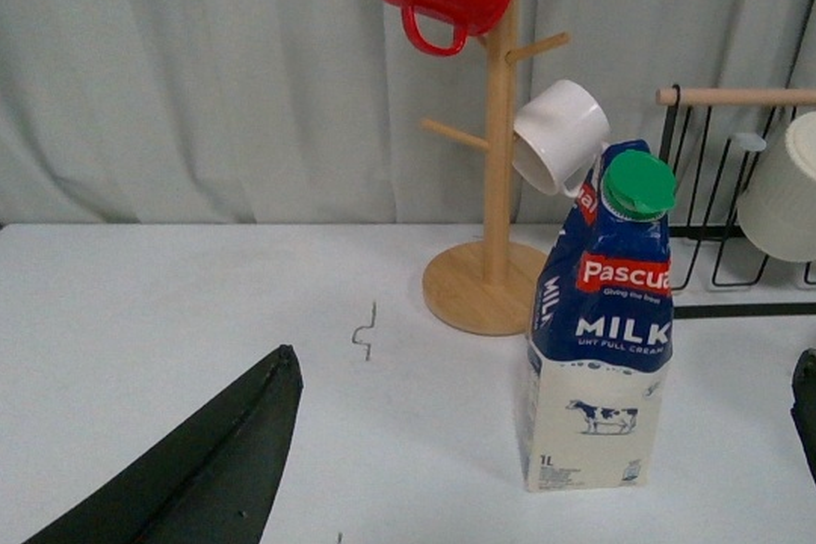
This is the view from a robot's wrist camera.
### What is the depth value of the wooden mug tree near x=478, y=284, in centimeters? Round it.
It's 52 cm away.

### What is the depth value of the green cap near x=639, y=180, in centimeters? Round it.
It's 27 cm away.

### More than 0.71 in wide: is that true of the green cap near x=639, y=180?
yes

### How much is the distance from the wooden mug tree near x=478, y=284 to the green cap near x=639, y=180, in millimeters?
My estimate is 276 mm.

